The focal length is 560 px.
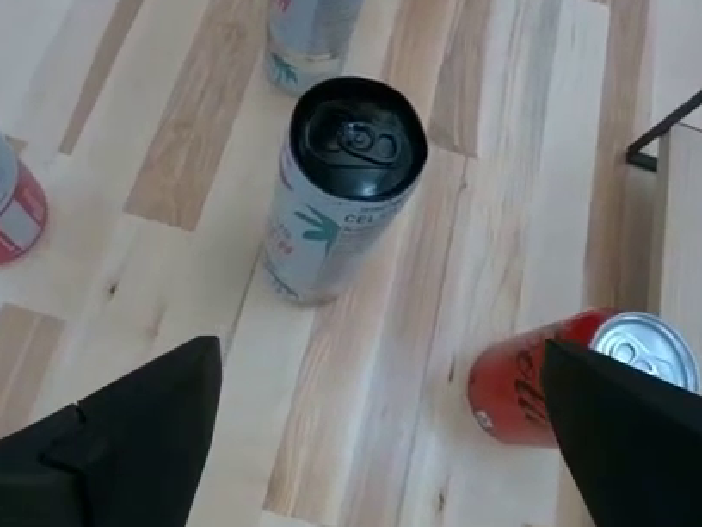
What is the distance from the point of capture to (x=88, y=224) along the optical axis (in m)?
0.340

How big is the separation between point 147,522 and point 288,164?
0.157 meters

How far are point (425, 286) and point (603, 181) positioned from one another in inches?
6.61

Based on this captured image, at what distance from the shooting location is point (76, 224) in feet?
1.110

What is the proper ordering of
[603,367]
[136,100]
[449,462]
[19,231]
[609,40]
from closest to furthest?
[603,367] → [19,231] → [449,462] → [136,100] → [609,40]

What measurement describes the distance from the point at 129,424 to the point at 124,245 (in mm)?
296

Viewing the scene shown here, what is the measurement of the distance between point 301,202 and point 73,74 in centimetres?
24.5

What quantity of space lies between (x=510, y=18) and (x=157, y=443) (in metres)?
0.466

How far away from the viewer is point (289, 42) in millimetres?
346

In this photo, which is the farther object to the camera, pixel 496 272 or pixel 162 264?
pixel 496 272

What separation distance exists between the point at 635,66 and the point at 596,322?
0.310 metres

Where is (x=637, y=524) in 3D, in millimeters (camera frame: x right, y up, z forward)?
(40, -37, 79)

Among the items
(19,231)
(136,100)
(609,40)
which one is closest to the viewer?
(19,231)

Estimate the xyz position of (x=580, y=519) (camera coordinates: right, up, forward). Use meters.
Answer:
(0.140, -0.156, 0.343)

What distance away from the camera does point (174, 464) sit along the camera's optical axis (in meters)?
0.082

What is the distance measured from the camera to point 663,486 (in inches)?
2.92

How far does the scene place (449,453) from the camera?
13.40 inches

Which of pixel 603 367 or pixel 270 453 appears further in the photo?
pixel 270 453

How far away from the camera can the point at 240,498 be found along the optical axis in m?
0.310

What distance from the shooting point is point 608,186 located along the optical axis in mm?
424

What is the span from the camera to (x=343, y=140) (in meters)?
0.214

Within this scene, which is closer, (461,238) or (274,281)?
(274,281)

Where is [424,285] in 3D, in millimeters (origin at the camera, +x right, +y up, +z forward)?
(48, -14, 371)
